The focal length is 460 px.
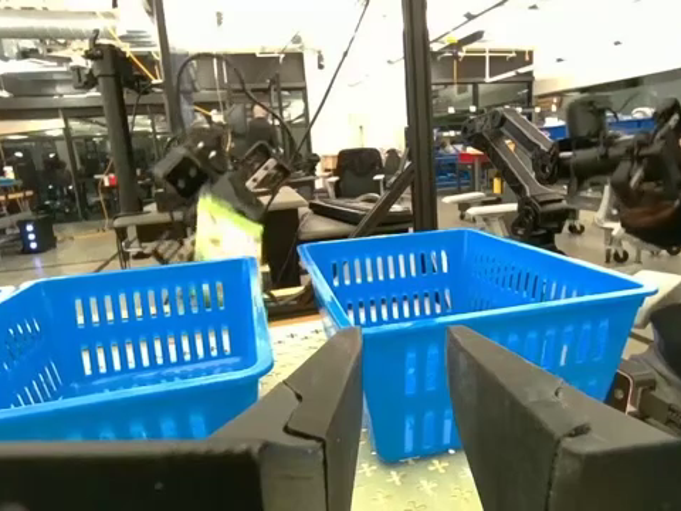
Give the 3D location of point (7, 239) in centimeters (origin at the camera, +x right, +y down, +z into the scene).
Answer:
(-385.5, -18.7, 548.0)

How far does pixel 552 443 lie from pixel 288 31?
5651 mm

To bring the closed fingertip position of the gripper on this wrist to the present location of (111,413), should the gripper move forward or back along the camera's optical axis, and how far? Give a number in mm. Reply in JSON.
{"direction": "forward", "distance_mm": 27}

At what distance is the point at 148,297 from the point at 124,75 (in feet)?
3.491

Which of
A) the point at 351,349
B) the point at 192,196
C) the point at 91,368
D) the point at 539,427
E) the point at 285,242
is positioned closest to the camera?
the point at 539,427

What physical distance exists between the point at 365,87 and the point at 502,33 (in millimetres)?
1687

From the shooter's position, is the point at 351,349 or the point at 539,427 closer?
the point at 539,427

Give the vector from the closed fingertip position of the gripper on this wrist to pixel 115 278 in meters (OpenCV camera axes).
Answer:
(-0.142, -0.007, 0.156)

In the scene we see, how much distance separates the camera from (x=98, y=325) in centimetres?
26.3

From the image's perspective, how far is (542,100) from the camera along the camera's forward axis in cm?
529.0

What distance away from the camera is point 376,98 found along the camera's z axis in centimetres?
528.4

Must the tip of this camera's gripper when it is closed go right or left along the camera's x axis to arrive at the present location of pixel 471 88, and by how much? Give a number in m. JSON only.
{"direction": "right", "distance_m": 1.547}

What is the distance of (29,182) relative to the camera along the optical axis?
5.429 meters

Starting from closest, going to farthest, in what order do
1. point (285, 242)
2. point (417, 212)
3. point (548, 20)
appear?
point (417, 212) → point (285, 242) → point (548, 20)

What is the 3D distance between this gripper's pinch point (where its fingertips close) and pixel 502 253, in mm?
159

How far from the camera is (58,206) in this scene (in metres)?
5.592

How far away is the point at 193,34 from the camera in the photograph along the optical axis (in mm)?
4927

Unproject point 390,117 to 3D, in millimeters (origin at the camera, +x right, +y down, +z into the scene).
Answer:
(588, -1598, 5307)

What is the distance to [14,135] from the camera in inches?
208.92

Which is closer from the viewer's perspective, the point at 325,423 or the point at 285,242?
the point at 325,423

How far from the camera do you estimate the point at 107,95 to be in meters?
1.098

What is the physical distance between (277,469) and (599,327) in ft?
0.552

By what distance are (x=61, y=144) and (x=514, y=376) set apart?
6426 mm

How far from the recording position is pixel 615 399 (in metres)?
0.412

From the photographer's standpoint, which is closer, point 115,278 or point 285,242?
point 115,278

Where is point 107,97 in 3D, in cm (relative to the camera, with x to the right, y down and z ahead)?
(-54.5, -37.0, 109.9)

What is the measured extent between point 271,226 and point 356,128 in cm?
450.3
